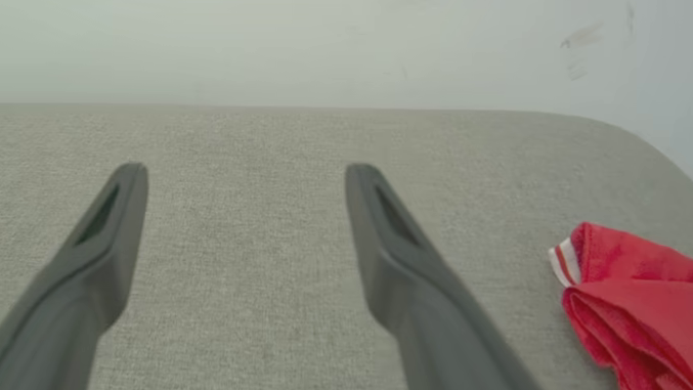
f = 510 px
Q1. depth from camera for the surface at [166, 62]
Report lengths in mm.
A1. 633 mm.

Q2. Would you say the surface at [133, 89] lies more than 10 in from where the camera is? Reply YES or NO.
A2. YES.

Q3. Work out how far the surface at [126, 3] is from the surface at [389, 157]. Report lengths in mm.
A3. 402 mm.

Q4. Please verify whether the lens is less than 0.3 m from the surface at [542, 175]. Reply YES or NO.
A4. NO.

